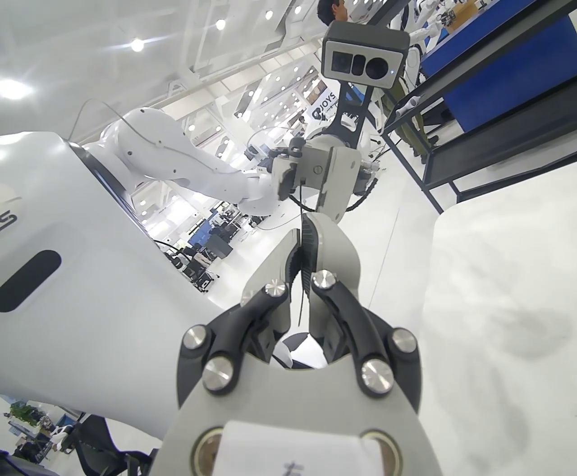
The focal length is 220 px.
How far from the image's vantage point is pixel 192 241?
4.519 metres

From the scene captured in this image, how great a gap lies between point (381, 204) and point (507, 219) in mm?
2013

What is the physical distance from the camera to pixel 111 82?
9.988 ft

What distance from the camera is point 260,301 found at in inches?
3.19

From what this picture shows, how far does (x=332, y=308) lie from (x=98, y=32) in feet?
14.081

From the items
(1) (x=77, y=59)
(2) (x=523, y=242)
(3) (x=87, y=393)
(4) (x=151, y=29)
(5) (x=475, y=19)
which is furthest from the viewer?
(4) (x=151, y=29)

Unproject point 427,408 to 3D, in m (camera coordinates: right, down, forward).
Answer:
(0.148, 0.206, 0.235)

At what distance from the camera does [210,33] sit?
12.022 ft

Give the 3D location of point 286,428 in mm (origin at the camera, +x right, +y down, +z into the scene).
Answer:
(-2, 46, 47)

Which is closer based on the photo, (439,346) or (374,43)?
(374,43)

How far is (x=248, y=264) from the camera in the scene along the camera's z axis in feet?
11.424

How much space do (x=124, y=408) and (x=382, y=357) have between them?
374 millimetres

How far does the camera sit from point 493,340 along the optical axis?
235mm

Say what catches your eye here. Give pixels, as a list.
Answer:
- zip tie (302,305)

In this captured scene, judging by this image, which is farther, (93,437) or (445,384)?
(93,437)

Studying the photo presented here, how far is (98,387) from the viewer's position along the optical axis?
231mm

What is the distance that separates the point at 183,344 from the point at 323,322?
5.1 centimetres

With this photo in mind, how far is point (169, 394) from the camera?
273 millimetres
